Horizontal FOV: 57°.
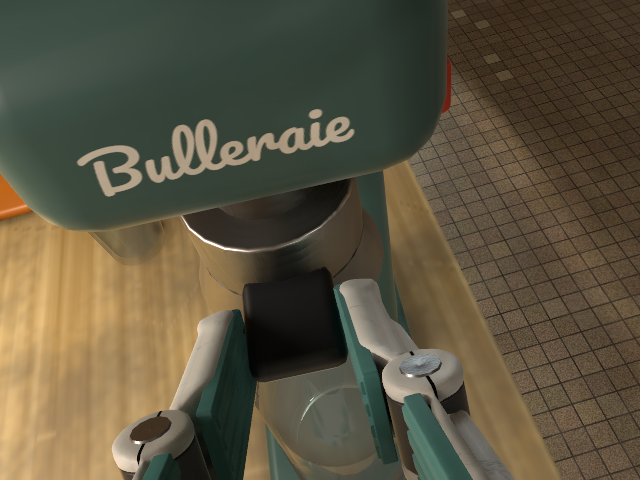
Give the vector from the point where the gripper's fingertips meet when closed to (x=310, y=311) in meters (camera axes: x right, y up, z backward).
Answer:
(0.004, 0.012, -0.010)

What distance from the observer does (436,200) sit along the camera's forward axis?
1.723 meters

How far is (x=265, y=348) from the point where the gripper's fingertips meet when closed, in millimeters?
10

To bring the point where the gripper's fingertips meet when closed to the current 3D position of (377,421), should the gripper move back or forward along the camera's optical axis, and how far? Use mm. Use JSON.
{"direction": "back", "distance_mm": 38}

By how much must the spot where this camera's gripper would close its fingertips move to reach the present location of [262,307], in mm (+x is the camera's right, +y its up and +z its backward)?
(-11, 13, -13)

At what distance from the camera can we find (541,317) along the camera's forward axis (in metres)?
1.445

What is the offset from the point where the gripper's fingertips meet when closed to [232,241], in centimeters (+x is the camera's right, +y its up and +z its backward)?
(-2.0, 3.3, -0.9)

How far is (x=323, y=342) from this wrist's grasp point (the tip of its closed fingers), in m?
0.009

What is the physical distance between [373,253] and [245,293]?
5.1 cm

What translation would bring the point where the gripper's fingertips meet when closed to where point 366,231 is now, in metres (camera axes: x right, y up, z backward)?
(0.023, 0.037, -0.042)

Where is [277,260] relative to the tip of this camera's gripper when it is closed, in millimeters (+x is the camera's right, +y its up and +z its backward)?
(-6, 27, -10)

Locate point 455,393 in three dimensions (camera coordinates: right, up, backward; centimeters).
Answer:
(2.7, -3.1, -11.9)

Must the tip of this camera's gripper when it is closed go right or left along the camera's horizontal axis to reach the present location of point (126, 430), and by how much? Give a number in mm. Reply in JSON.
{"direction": "left", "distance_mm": 35}

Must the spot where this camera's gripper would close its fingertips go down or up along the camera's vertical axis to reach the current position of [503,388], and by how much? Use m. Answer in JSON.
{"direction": "down", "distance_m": 0.074}

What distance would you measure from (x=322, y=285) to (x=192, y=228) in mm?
44

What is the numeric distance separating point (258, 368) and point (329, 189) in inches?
2.31

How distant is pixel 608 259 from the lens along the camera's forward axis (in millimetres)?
1515

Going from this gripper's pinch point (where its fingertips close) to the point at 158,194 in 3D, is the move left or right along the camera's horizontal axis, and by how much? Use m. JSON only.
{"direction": "left", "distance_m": 0.027}

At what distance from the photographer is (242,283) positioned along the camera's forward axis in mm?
191

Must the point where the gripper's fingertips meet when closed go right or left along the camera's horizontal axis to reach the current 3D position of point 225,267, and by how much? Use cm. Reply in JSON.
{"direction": "left", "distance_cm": 2.3}
